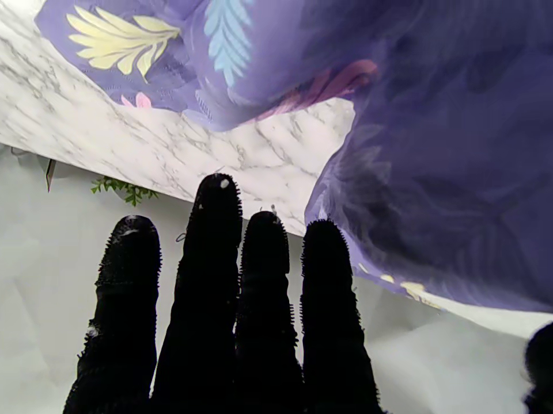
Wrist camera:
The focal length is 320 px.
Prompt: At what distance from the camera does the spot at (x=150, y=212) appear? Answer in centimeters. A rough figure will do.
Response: That's 55 centimeters.

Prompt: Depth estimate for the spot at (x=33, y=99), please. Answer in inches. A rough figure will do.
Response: Estimated at 12 inches.

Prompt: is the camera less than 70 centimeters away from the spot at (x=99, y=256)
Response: yes

